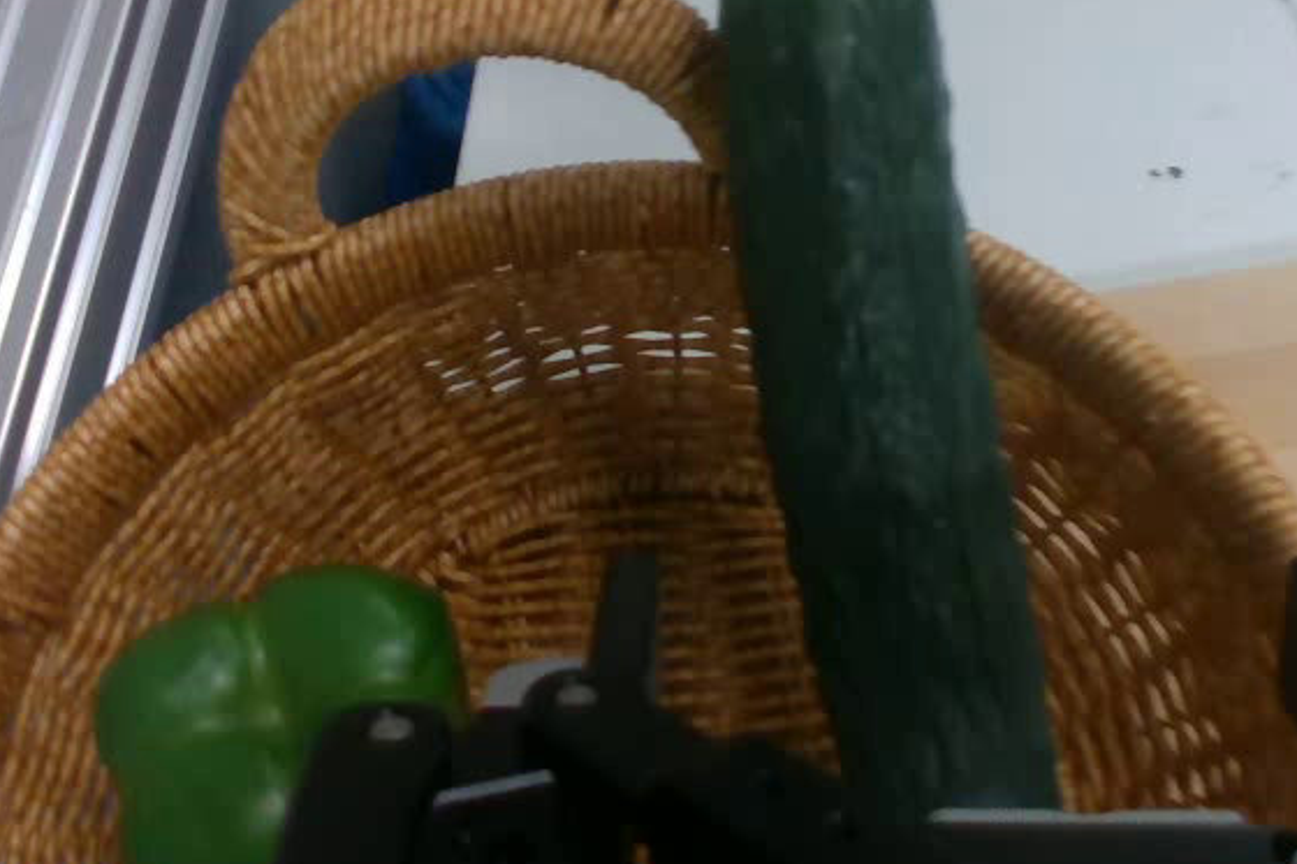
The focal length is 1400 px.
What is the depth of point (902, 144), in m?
0.22
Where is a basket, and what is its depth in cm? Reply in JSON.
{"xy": [566, 457], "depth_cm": 31.8}
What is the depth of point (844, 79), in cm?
21.6
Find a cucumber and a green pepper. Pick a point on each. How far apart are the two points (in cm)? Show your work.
Cucumber: at (881, 364), depth ≈ 21.7 cm
Green pepper: at (255, 714), depth ≈ 22.7 cm
Offset in the image plane ≈ 11.5 cm
Depth offset = 22.7 − 21.7 = 1.0 cm
Straight-line distance = √(offset in the image plane² + depth offset²) = √(11.5² + 1.0²) = 11.5 cm
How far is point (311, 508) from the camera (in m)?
0.30
